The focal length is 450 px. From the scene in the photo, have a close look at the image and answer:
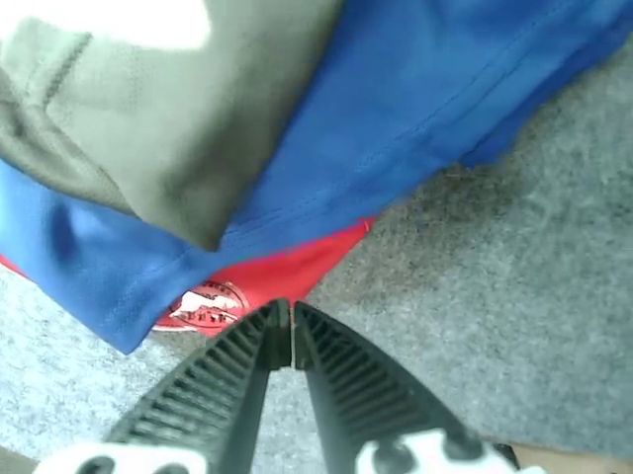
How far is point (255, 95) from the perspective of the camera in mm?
112

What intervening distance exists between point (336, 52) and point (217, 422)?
96mm

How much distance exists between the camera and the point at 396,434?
82mm

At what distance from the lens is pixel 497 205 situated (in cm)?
18.3

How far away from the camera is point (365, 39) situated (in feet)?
0.408

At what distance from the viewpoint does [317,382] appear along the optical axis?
0.339ft

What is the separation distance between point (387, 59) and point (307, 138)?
3.2 cm

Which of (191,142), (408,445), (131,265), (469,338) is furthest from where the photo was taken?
(469,338)

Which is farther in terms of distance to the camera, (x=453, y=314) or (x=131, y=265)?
(x=453, y=314)

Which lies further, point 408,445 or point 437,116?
point 437,116

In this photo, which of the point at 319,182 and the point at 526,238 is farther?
the point at 526,238

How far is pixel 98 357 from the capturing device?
23.8 cm

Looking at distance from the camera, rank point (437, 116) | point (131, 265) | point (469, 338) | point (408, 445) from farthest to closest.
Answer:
point (469, 338), point (131, 265), point (437, 116), point (408, 445)

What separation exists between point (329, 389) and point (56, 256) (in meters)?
0.117

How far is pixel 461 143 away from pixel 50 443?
0.266 m

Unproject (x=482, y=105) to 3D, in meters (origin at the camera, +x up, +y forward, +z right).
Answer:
(0.043, 0.143, 0.053)

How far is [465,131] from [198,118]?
82 millimetres

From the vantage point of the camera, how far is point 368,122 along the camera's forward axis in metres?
0.131

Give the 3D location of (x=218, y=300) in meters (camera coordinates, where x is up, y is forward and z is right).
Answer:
(-0.027, 0.191, -0.041)

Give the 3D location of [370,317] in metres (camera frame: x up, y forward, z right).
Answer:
(-0.036, 0.202, 0.025)

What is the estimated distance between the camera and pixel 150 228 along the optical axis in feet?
0.514

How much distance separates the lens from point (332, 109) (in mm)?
126
